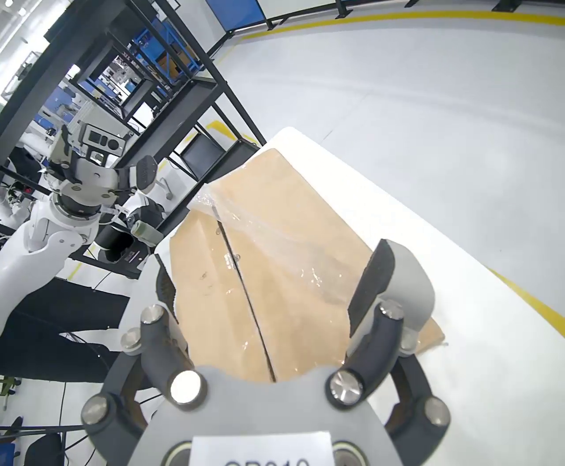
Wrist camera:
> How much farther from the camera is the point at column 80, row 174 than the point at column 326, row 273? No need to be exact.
Looks like 9 centimeters.
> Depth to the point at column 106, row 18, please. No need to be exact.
Maybe 56 centimeters.
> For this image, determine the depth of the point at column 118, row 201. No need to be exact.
Its depth is about 36 centimeters.
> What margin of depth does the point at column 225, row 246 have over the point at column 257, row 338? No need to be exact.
Roughly 7 centimeters.
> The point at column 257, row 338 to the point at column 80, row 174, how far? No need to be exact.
Best guess: 33 centimeters.
